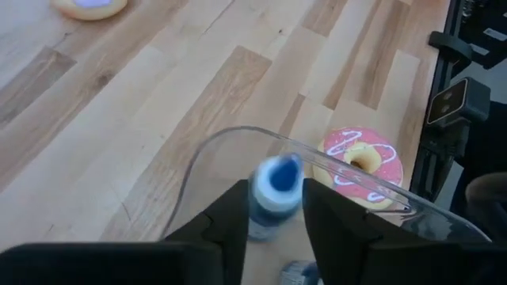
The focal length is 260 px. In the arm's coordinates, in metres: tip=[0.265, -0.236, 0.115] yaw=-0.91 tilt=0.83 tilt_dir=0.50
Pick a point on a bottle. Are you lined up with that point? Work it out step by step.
Bottle: at (299, 271)
Spot straight below the gripper: (274, 194)
Gap right in the image ≈ 0.045 m
Gap up in the image ≈ -0.030 m
Image right, in the arm's axes = (cos(yaw), sin(yaw)) = (cos(-0.91), sin(-0.91)) = (0.614, -0.790)
Image up, in the arm's axes = (-sin(yaw), cos(yaw)) = (0.790, 0.614)
Move = gap right * image right + gap up * image up = 0.045 * (0.614, -0.790) + (-0.030) * (0.790, 0.614) = (0.004, -0.054) m
Goal = tip + move = (0.265, -0.236) + (0.004, -0.054) = (0.269, -0.290) m
Distance to move = sqrt(0.004^2 + (-0.054)^2) = 0.054 m
Lined up (within 0.02 m)? 0.054 >= 0.02, so no
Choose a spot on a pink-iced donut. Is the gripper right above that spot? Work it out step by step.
Pink-iced donut: at (354, 145)
Spot straight below the gripper: (274, 194)
Gap right in the image ≈ 0.098 m
Gap up in the image ≈ 0.074 m
Image right, in the arm's axes = (cos(yaw), sin(yaw)) = (cos(-0.91), sin(-0.91)) = (0.614, -0.790)
Image up, in the arm's axes = (-sin(yaw), cos(yaw)) = (0.790, 0.614)
Move = gap right * image right + gap up * image up = 0.098 * (0.614, -0.790) + 0.074 * (0.790, 0.614) = (0.119, -0.032) m
Goal = tip + move = (0.265, -0.236) + (0.119, -0.032) = (0.384, -0.268) m
Distance to move = sqrt(0.119^2 + (-0.032)^2) = 0.123 m
Lined up (within 0.02 m)? 0.123 >= 0.02, so no
